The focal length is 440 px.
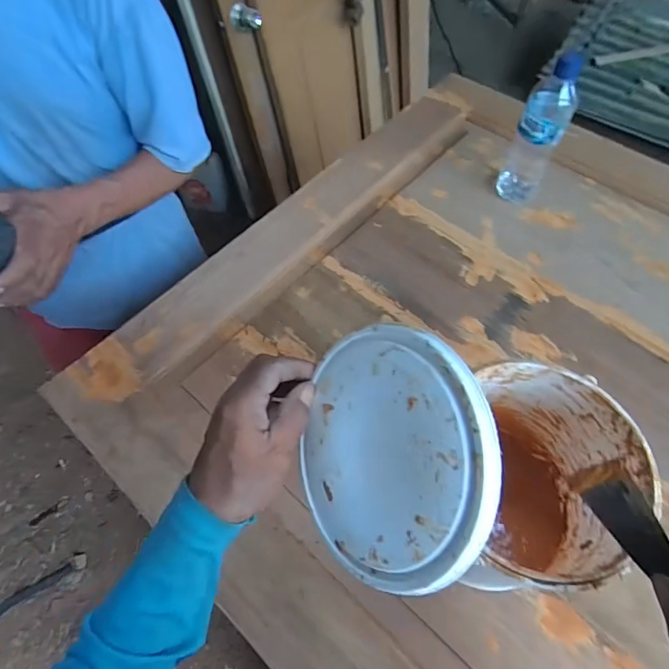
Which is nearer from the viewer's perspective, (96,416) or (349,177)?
(96,416)

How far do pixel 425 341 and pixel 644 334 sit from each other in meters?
0.540

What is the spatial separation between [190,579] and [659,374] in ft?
2.034

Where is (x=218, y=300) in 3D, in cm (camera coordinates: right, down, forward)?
(-17.7, -5.2, 68.0)

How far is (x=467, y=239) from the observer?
0.733 m

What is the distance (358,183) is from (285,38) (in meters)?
1.139

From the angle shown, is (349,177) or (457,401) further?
(349,177)

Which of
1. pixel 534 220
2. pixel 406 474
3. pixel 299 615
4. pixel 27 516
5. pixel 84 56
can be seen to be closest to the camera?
pixel 406 474

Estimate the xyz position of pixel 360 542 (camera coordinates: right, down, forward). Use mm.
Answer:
(18, 143, 304)

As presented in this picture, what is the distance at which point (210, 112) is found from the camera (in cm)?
168.4

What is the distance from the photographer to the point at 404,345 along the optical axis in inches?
11.58

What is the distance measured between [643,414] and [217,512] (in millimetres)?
565

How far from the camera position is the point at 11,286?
1.559ft

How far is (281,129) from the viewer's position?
161.0 centimetres

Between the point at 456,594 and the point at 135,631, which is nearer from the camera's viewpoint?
the point at 135,631

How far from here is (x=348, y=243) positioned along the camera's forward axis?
737 mm

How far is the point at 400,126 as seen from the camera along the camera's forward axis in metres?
0.887

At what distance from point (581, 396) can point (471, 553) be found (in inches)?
9.06

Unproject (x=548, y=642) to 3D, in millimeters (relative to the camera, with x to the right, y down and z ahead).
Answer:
(218, 315, 453)

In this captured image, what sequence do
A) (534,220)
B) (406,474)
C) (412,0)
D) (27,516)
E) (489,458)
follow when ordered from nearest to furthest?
1. (489,458)
2. (406,474)
3. (534,220)
4. (27,516)
5. (412,0)

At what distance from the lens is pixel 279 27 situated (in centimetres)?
157.1

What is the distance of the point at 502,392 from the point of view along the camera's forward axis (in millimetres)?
463

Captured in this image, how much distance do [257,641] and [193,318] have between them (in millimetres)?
420
